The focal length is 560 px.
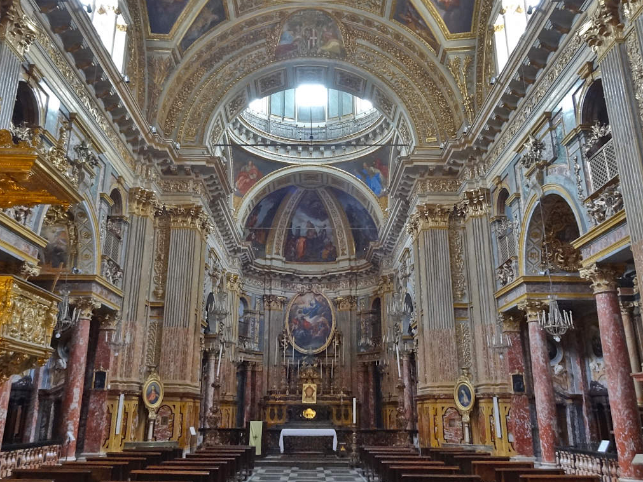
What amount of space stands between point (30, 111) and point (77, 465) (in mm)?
6699

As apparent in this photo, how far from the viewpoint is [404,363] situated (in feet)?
77.8

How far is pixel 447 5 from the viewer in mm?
17261

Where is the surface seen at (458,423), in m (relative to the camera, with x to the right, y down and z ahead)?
(4.03, 5.37, 16.79)

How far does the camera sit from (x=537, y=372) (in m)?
13.3

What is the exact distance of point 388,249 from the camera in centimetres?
2760

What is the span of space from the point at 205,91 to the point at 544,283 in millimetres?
12618

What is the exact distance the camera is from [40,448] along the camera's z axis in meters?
11.8

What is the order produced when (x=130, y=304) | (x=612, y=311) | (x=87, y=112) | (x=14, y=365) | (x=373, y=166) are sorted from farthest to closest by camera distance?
(x=373, y=166)
(x=130, y=304)
(x=87, y=112)
(x=612, y=311)
(x=14, y=365)

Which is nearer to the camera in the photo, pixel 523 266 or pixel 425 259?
pixel 523 266

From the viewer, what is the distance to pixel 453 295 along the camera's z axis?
1773cm

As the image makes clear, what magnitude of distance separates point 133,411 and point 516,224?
11.4m

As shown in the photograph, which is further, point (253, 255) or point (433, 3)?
point (253, 255)

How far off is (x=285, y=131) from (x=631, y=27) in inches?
912

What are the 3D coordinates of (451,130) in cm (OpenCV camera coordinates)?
(433, -370, 1880)

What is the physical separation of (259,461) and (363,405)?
28.7 ft

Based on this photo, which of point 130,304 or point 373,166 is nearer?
point 130,304

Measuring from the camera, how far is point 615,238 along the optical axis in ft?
31.4

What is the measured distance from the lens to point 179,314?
17345 millimetres

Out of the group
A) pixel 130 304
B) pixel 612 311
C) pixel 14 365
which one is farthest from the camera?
pixel 130 304

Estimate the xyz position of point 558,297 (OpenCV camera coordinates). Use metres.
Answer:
(5.52, 1.31, 13.35)

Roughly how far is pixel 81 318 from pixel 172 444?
17.2 feet

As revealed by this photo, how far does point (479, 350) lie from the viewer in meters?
16.3
